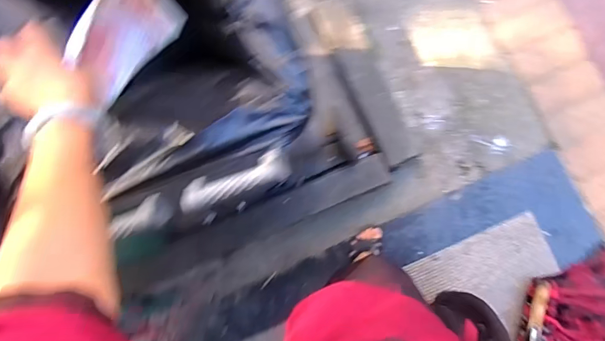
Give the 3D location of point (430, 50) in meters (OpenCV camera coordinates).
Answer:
(0.415, -0.386, 1.278)

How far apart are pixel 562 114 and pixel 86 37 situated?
47.43 inches

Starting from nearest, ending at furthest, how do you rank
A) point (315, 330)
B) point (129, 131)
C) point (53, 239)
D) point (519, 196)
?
point (53, 239) < point (315, 330) < point (129, 131) < point (519, 196)

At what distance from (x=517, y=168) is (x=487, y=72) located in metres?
0.31

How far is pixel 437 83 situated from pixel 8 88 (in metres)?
1.10

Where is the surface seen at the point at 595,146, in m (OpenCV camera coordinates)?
(0.869, -0.071, 1.137)

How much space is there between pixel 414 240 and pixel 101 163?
0.92 m

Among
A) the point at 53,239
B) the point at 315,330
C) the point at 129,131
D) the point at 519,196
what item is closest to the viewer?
the point at 53,239

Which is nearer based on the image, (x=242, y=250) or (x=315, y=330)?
(x=315, y=330)

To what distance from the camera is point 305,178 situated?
1.33 m

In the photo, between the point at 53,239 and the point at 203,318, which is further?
the point at 203,318

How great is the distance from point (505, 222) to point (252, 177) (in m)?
0.93

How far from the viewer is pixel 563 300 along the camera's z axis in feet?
3.69

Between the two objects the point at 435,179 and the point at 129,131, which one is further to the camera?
the point at 435,179

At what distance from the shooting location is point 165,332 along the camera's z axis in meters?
1.33

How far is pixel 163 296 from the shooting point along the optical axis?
1.32m

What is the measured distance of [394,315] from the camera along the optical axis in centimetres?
49.6

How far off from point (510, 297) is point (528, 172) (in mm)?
370

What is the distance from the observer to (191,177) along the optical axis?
2.039 ft

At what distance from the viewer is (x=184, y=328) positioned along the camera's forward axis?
1346 millimetres

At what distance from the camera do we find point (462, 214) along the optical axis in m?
1.22

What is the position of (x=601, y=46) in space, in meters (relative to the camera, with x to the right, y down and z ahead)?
(0.969, -0.399, 1.221)

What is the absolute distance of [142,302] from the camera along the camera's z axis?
130.6 cm
